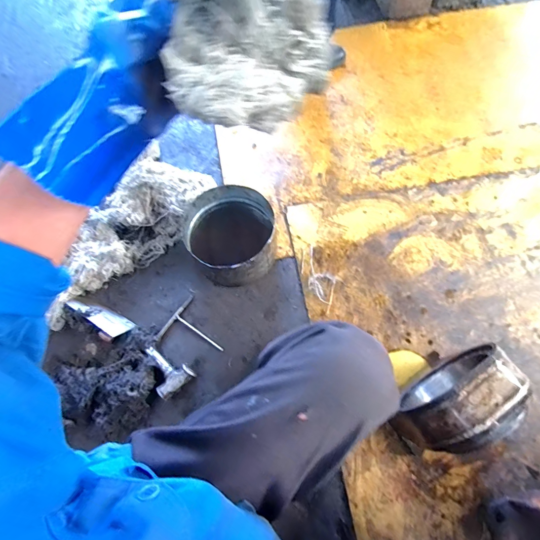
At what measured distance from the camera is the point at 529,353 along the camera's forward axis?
2.829 ft

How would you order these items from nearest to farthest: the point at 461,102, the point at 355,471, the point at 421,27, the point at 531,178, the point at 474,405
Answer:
the point at 474,405, the point at 355,471, the point at 531,178, the point at 461,102, the point at 421,27

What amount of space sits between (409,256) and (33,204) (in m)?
0.946

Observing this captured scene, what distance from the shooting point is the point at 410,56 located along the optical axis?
133.3 cm

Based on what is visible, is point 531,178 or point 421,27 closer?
point 531,178

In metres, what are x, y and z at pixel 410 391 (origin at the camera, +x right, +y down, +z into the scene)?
(0.325, 0.281, 0.713)

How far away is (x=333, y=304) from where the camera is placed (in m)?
0.908

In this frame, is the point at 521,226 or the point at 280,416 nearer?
the point at 280,416

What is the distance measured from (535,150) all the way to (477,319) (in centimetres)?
72.7

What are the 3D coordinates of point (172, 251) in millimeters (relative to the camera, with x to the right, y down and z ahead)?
(-310, -58, 991)

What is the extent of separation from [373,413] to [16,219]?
384mm

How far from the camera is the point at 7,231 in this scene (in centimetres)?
26.8

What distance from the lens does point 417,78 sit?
129.0 cm

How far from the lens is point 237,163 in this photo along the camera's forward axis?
113.1 centimetres

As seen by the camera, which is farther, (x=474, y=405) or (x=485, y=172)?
(x=485, y=172)

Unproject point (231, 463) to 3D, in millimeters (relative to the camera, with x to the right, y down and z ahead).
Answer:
(-44, 222, 354)

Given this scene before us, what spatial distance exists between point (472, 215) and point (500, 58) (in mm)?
933

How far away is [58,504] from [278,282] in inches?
29.15

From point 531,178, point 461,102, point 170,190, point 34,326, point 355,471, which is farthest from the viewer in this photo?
point 461,102

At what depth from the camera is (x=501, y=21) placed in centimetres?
147.0

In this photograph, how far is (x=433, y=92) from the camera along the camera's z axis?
125.0cm

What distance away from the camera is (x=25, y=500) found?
0.765 feet

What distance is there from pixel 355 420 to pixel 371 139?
1.098 meters
